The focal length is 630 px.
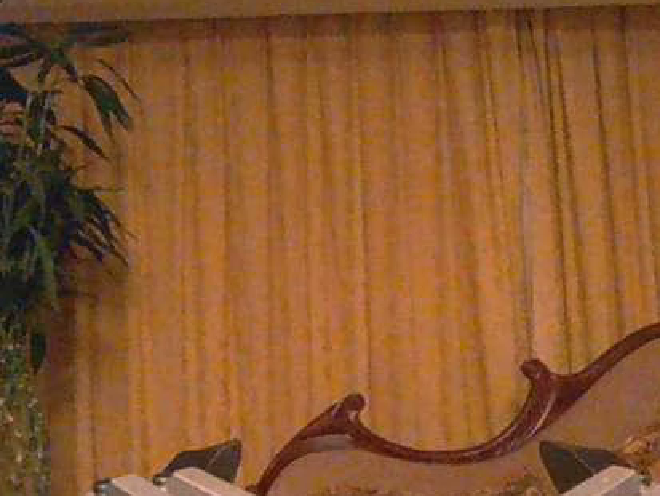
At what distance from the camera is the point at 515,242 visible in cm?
241.6

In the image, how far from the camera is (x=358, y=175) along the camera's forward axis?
2.477 meters

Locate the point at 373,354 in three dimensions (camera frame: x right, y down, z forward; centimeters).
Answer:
(16.6, 40.9, 238.7)

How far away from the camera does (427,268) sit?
2425mm

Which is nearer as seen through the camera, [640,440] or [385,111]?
[640,440]

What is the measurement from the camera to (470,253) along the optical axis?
2419mm

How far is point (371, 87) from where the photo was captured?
8.307ft

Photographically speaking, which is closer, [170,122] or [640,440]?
[640,440]

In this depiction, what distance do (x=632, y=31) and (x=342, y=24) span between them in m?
1.169

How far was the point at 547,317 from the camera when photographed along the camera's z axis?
2369 millimetres

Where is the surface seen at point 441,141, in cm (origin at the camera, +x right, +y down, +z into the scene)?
(43.8, -41.2, 249.0)

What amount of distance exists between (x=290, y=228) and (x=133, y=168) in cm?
64.7

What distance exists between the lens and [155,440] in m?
2.357

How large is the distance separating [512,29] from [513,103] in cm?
30.0

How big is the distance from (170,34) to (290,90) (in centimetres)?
52.0

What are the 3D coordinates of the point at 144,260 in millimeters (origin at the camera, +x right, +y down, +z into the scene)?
(-707, 50, 2448)

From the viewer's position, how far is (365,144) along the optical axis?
249.5 cm

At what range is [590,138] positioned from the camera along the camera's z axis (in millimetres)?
2494

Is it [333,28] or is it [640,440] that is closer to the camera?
[640,440]

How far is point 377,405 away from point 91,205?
1.213 metres

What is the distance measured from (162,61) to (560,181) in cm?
162.5
